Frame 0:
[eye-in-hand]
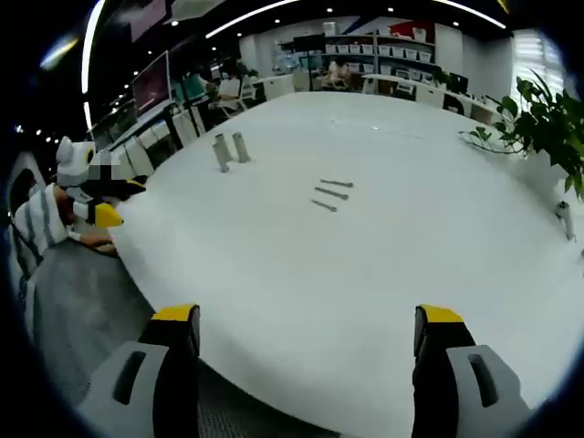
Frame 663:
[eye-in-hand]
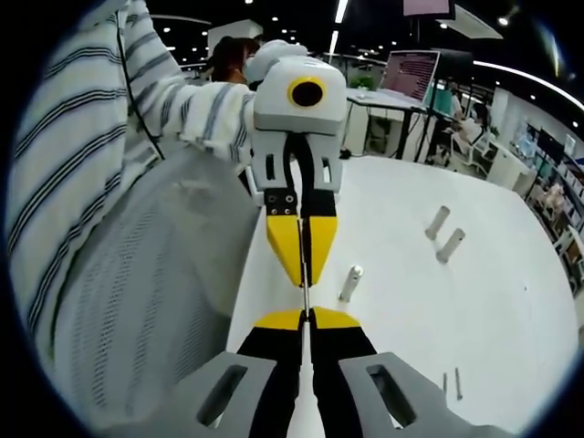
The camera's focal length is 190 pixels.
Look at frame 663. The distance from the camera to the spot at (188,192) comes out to 22 cm.
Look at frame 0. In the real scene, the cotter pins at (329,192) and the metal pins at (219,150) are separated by 24 cm, point to point.
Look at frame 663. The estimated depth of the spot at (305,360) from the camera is 17 cm.
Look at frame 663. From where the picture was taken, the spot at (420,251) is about 28 cm away.
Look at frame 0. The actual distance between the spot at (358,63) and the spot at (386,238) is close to 535 cm.
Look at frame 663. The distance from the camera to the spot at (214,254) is 24 cm.
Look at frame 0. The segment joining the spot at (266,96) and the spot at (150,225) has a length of 362 cm.
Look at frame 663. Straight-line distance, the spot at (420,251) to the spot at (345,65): 521 cm.
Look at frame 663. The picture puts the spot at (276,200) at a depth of 13 cm.
